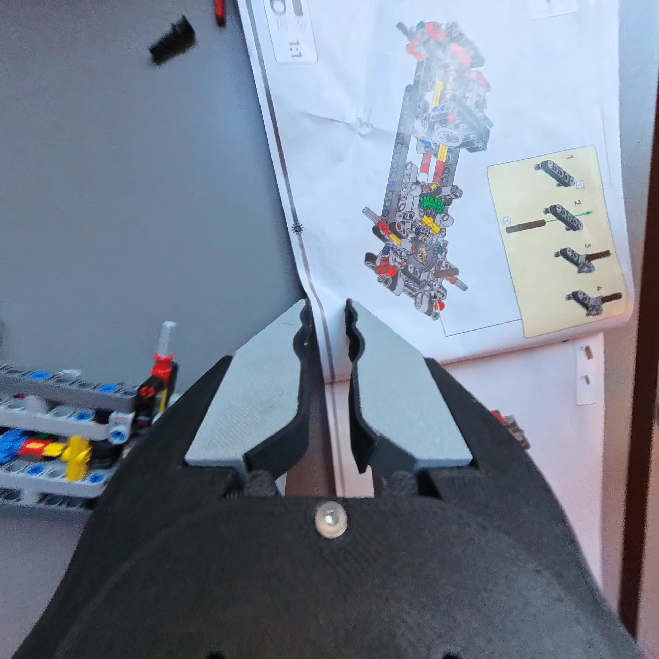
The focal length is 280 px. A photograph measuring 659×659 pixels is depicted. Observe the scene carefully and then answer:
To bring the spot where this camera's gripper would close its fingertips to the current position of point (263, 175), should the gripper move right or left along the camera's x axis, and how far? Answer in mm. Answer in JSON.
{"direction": "left", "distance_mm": 36}

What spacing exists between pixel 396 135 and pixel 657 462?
30.4cm

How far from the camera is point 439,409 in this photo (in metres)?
0.076

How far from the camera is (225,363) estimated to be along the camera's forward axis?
0.091m

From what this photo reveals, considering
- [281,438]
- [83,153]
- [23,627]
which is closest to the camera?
[281,438]

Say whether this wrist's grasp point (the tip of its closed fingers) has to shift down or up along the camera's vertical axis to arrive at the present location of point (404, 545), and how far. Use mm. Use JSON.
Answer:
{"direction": "down", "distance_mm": 50}

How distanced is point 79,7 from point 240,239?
0.420ft

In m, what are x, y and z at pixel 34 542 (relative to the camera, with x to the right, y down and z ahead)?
(-0.176, 0.128, 0.165)

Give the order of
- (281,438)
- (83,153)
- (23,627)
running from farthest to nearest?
(23,627)
(83,153)
(281,438)

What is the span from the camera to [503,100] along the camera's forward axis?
15.2 centimetres

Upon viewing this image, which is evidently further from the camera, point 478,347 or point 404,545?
point 478,347

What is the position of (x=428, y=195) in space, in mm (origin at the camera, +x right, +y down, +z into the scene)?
(54, -73, 150)

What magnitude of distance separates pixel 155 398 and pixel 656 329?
0.320m

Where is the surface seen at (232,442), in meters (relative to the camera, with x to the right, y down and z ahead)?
(-0.023, 0.027, 0.067)

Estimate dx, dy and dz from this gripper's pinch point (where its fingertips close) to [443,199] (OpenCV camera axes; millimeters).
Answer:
(63, -57, -2)

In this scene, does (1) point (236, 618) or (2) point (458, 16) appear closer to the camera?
(1) point (236, 618)

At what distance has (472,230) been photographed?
0.508ft

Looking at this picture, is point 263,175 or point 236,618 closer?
point 236,618

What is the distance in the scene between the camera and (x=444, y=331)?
0.528ft

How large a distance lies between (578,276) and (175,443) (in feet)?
0.726

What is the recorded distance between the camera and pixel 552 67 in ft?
0.504

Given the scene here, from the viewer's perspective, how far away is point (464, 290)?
0.516ft

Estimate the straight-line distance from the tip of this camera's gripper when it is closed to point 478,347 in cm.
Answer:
9.6

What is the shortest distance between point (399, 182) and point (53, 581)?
1.025 feet

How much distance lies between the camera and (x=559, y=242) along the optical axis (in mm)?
163

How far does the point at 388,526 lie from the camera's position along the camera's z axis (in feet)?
0.160

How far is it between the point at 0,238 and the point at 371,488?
0.827 ft
